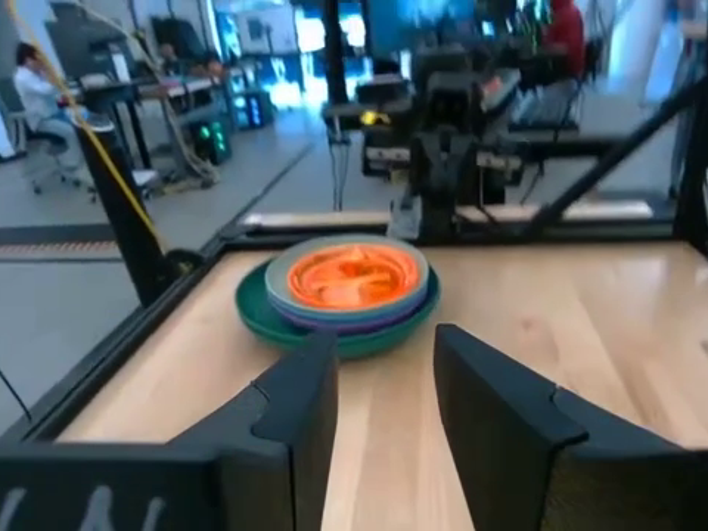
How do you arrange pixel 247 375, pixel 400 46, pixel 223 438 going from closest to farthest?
pixel 223 438 → pixel 247 375 → pixel 400 46

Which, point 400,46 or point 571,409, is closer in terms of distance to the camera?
point 571,409

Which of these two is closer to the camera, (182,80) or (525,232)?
(525,232)

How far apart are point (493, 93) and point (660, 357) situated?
330 millimetres

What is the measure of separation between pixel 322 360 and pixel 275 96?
237.35 inches

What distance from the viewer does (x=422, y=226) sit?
2.524 ft

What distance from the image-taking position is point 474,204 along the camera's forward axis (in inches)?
33.76

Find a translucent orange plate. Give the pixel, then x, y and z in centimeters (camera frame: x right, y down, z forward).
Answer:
(356,276), at (0.2, 1.4, 60.4)

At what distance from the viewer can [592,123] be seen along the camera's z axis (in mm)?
1128

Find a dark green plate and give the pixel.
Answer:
(255,307)

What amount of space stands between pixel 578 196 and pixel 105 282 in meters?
2.824

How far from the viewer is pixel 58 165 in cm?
533.5

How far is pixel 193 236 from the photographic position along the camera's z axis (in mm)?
3365

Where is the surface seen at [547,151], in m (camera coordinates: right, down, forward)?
(0.418, -0.247, 1.040)

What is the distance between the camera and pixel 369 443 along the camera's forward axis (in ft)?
1.360

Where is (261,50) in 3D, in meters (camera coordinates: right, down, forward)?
(-1.059, -2.452, 5.447)

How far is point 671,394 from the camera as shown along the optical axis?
43.0cm

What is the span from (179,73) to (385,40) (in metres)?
4.496

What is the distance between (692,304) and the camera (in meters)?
0.554
